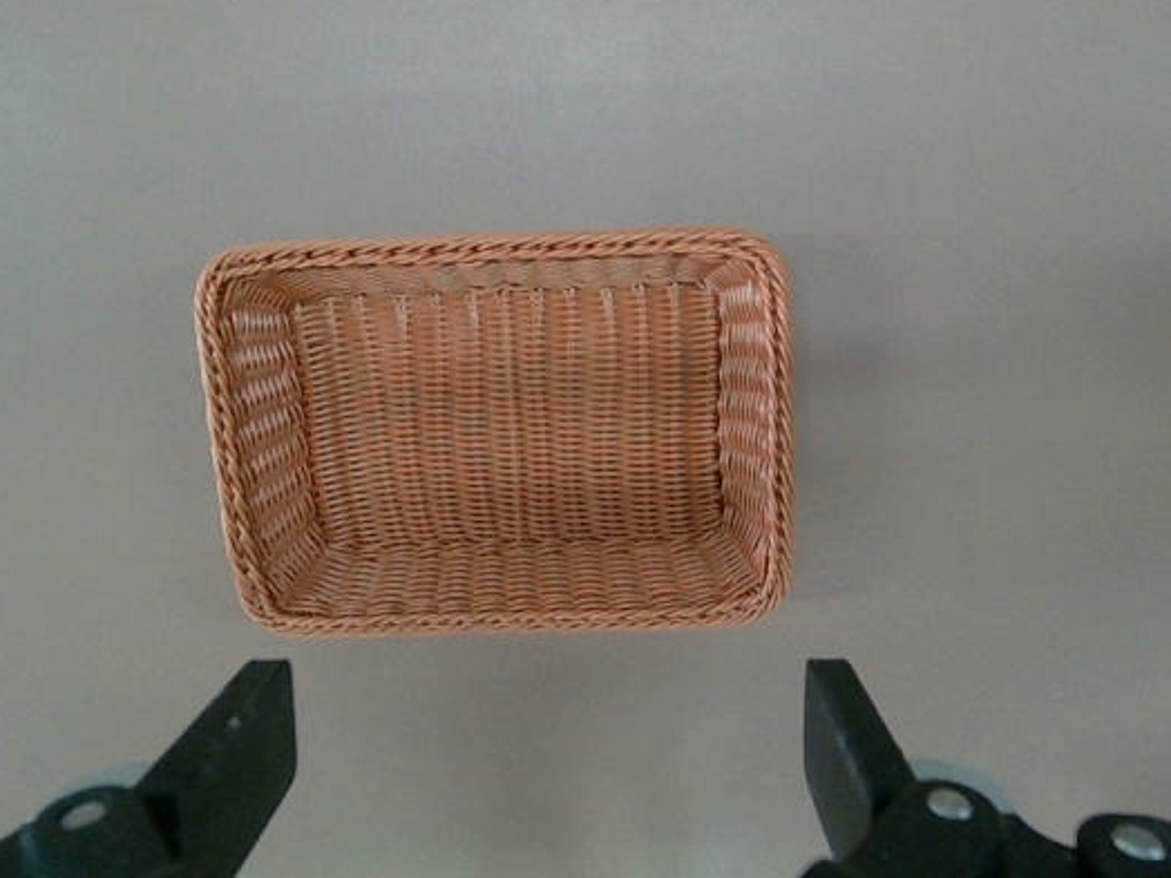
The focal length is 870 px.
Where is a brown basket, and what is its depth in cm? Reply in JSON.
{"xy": [477, 432], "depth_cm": 56.2}
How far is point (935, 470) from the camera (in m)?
0.568
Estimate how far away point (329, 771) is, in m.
0.614
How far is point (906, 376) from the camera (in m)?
0.557
